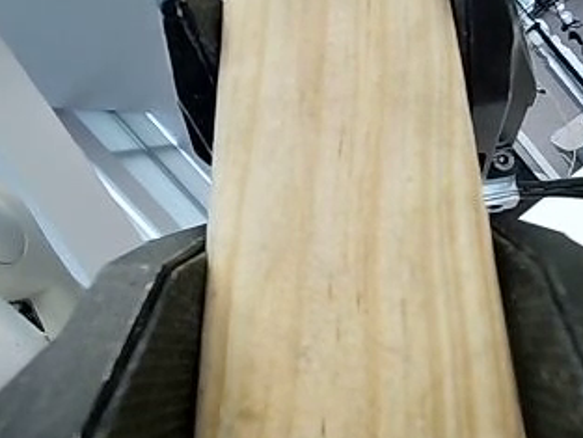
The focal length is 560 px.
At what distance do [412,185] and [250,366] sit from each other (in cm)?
3.3

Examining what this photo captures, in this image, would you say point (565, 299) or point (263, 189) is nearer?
point (565, 299)

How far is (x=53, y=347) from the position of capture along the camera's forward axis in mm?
65

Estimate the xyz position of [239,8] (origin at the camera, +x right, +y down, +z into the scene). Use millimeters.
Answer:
(-9, -37, 100)

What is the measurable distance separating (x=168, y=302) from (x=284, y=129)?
3.3 cm

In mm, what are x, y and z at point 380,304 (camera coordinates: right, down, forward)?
(12, 11, 73)

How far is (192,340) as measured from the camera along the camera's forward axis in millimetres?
77

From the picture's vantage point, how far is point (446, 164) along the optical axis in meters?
0.078

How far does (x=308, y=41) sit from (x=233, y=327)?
0.048m

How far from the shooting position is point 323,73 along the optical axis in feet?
0.298

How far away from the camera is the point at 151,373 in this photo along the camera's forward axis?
0.211 ft

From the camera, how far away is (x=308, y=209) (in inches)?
3.21

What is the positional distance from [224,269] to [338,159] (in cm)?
2.3

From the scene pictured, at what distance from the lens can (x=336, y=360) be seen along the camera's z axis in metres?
0.071

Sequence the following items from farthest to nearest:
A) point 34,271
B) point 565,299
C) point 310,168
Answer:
1. point 34,271
2. point 310,168
3. point 565,299

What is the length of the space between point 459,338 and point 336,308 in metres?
0.016

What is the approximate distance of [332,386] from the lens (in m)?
0.070

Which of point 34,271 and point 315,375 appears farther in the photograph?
point 34,271

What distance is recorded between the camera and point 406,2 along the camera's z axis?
9.2 cm

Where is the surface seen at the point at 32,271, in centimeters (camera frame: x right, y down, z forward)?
(-13.8, 2.8, 32.9)

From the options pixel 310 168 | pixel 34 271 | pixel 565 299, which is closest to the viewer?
pixel 565 299

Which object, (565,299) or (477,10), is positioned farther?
(477,10)
